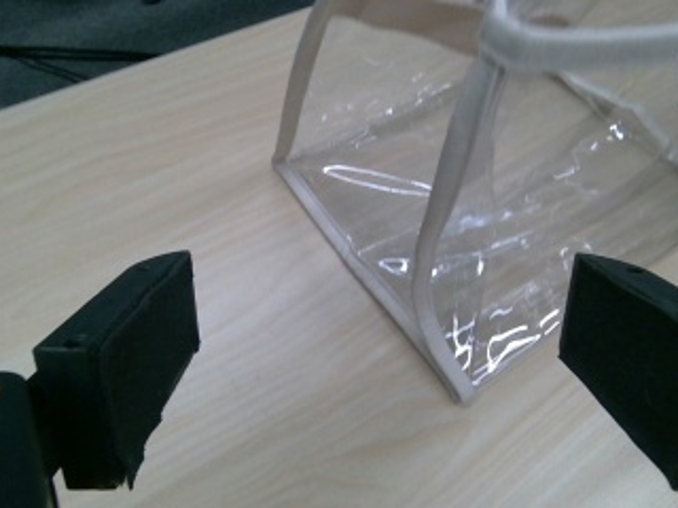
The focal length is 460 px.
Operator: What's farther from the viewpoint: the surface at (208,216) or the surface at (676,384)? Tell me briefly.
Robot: That's the surface at (208,216).
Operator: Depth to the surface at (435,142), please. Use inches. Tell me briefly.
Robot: 13.6 in or so.
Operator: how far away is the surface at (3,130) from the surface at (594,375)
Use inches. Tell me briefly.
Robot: ~16.3 in
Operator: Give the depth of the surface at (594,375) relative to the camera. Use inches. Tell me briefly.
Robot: I'd say 3.5 in.
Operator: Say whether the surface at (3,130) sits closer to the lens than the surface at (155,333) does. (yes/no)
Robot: No
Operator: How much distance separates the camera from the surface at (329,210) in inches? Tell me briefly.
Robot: Around 12.3 in.
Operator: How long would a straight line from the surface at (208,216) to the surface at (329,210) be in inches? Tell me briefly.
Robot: Looks like 3.2 in.
